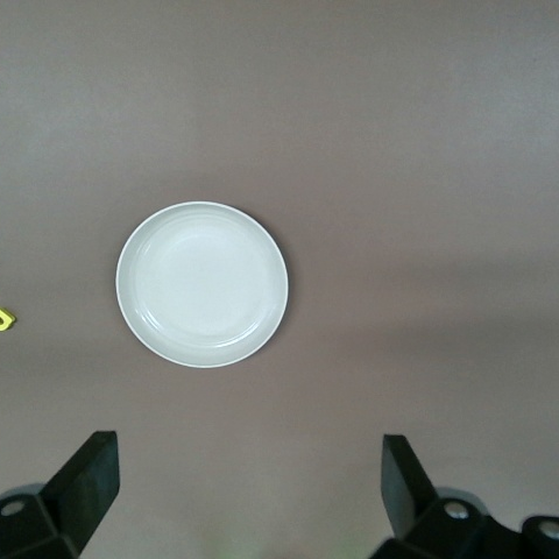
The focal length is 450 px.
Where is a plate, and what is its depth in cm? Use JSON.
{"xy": [202, 278], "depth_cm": 53.9}
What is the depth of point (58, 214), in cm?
52.4
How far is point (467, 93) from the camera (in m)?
0.497
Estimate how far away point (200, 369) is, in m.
0.571
